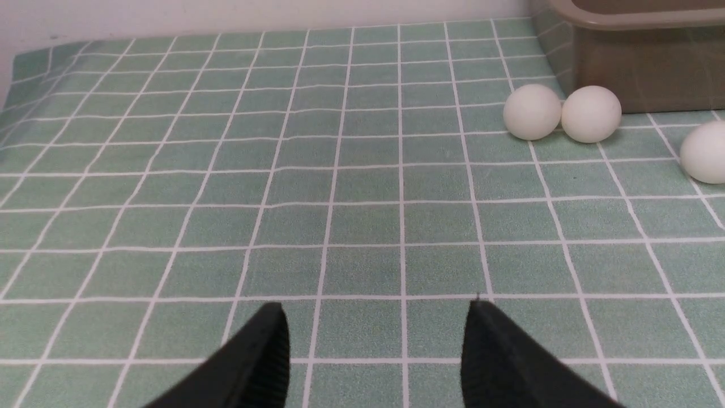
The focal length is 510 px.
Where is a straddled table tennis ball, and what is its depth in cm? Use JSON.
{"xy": [532, 108], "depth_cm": 36.3}
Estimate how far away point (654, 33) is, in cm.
33.3
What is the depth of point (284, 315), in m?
0.108
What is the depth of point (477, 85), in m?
0.448
